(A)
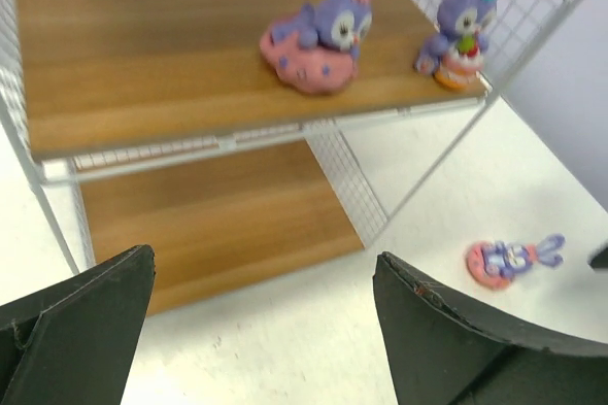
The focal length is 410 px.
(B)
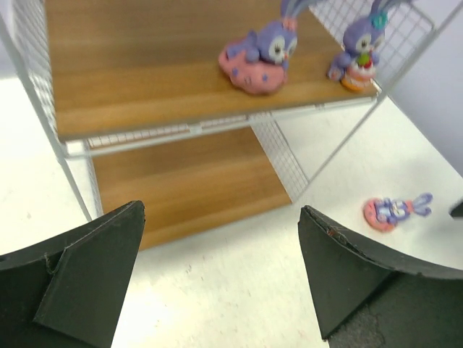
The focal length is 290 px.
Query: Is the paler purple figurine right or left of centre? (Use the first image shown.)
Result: right
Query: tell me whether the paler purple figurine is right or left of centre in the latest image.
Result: right
